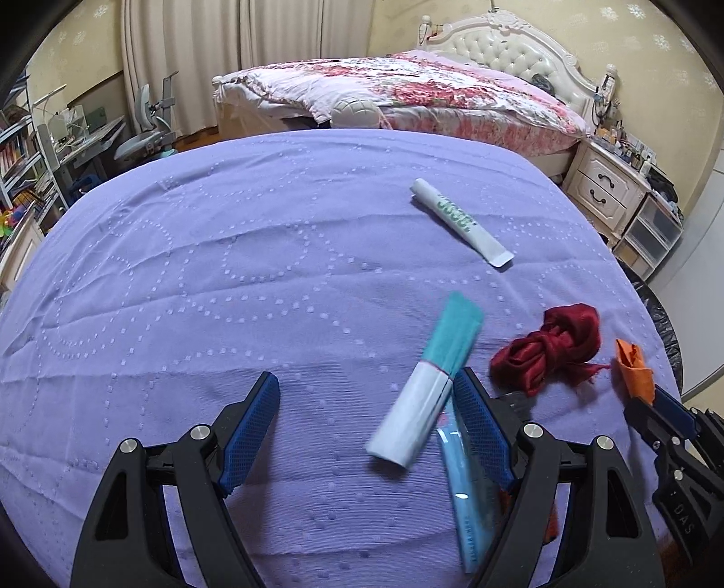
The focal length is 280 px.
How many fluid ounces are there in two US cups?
16 fluid ounces
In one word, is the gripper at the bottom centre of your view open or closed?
Open
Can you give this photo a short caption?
Gripper over a purple-covered table in a bedroom
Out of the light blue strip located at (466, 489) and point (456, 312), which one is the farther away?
Point (456, 312) is further.
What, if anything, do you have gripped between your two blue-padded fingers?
Nothing is clearly gripped
